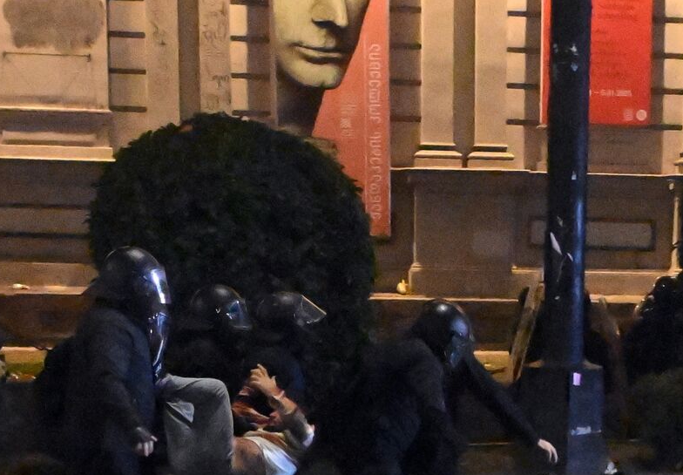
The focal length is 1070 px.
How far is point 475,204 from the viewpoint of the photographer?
1271 cm

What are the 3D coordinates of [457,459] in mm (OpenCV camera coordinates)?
(615, 1181, 5736)

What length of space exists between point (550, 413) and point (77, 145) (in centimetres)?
673

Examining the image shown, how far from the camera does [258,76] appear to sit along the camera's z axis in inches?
490

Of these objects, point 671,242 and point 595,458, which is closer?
point 595,458

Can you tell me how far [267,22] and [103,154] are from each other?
2.45m

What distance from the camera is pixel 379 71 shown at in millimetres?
12261

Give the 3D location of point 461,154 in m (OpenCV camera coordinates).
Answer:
(1.42, -0.99, 12.87)

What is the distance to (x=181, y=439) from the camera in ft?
16.8

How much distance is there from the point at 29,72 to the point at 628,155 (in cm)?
724

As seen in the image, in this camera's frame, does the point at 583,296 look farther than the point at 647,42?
No

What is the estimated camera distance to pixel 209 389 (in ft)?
16.7

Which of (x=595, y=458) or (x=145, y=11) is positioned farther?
(x=145, y=11)

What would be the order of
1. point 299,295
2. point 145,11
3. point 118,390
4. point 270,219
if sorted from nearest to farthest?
point 118,390
point 299,295
point 270,219
point 145,11

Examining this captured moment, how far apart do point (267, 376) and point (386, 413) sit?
0.63 m

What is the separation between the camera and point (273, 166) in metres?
6.96

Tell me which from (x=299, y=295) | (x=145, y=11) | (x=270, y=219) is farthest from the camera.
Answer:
(x=145, y=11)

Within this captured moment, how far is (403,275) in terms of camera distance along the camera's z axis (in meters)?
12.7

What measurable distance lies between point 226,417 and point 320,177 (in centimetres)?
238

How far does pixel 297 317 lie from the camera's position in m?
5.63

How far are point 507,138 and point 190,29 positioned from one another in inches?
157

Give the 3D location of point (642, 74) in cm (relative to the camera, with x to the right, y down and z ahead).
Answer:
(362, -197, 1319)

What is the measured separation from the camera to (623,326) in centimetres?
1122
